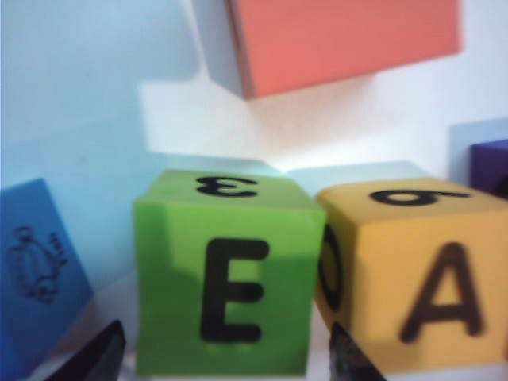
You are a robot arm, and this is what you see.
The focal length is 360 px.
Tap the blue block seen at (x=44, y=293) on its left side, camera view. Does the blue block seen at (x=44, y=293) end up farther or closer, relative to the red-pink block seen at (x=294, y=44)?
closer
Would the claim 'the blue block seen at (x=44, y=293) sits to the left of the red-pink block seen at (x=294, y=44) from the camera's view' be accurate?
yes
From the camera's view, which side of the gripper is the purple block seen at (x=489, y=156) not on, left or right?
left
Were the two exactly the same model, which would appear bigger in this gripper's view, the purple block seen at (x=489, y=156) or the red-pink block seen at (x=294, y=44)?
the red-pink block
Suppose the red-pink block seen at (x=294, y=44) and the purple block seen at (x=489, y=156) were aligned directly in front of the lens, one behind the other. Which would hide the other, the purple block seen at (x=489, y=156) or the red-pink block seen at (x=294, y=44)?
the red-pink block
